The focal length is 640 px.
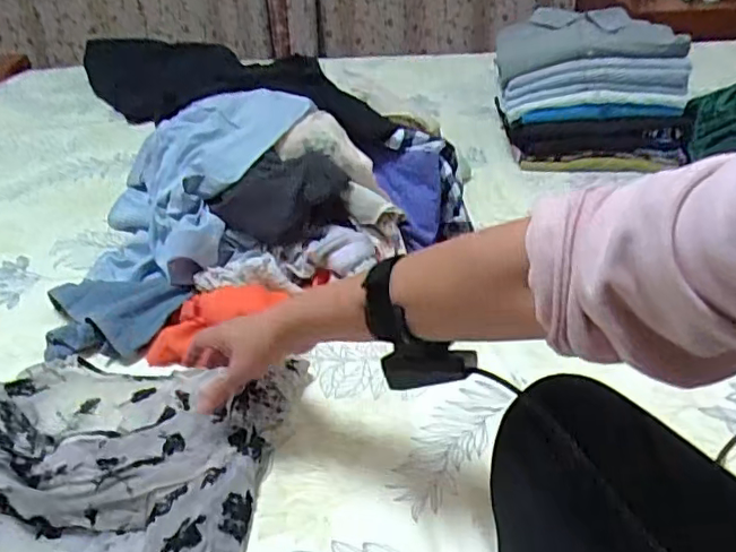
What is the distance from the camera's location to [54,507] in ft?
1.750

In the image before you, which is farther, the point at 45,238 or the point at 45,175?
the point at 45,175

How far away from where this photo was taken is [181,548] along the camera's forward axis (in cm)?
48.9

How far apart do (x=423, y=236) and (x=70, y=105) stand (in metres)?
1.071

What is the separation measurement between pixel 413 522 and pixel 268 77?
667 millimetres

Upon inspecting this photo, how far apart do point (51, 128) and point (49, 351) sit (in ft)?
2.607

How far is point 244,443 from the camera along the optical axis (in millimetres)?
600

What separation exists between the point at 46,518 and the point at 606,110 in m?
1.019

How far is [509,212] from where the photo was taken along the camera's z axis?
41.08 inches

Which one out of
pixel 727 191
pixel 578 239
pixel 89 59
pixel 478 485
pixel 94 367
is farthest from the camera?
pixel 89 59

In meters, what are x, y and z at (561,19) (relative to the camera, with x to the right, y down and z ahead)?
(0.364, -0.482, 1.198)

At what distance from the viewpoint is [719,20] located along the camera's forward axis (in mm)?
2149

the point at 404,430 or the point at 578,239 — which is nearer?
the point at 578,239

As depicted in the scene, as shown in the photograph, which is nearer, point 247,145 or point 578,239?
point 578,239

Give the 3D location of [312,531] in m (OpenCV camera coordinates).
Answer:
(-0.048, 0.221, 0.552)

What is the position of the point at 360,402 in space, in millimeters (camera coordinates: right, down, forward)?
(-8, 134, 677)

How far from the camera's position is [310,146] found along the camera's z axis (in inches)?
33.07

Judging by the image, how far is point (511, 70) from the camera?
3.823 ft

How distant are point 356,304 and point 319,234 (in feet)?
1.223

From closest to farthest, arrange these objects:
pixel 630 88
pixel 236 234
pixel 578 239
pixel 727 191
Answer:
pixel 727 191 → pixel 578 239 → pixel 236 234 → pixel 630 88

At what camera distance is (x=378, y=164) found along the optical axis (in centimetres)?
88.1

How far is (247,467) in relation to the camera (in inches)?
22.55

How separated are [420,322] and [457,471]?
0.213m
